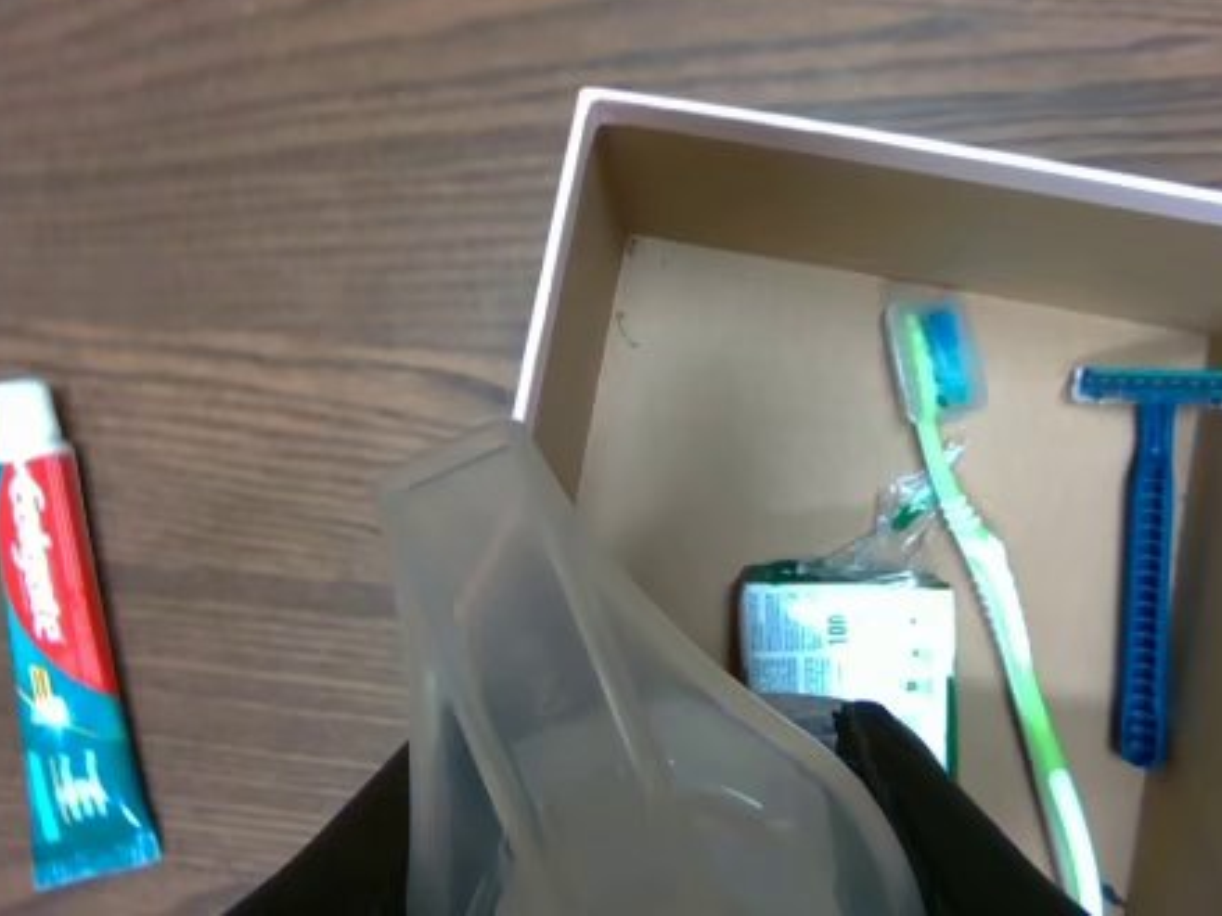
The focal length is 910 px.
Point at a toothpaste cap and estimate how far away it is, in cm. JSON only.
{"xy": [23, 432], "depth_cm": 26.2}
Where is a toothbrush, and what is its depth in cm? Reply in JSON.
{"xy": [928, 335], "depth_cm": 26.8}
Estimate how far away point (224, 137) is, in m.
0.286
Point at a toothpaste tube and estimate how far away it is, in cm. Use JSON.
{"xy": [84, 789], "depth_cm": 26.0}
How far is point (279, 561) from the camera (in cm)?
27.6
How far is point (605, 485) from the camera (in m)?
0.274
